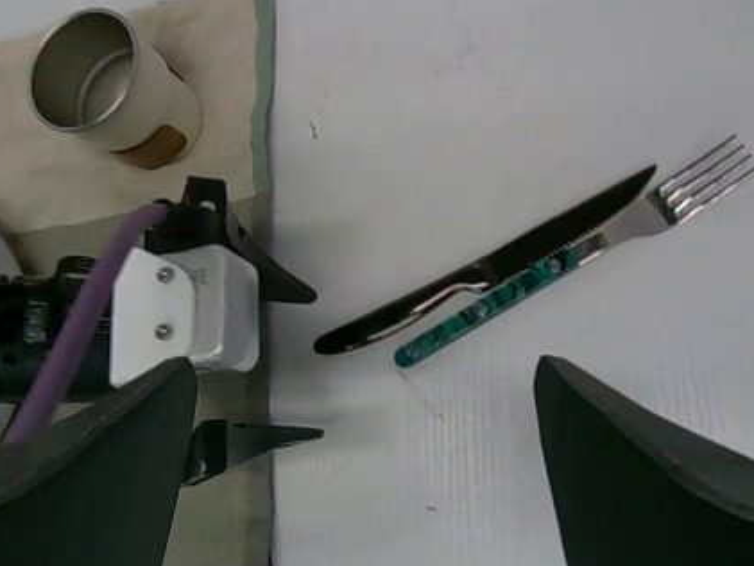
If you kept only the pixel columns with index below width / 2, would the cup still be visible? yes
If a vertical line through the gripper splits the frame and I delete the piece lacking the cup, is it the left or right piece that gets deleted? right
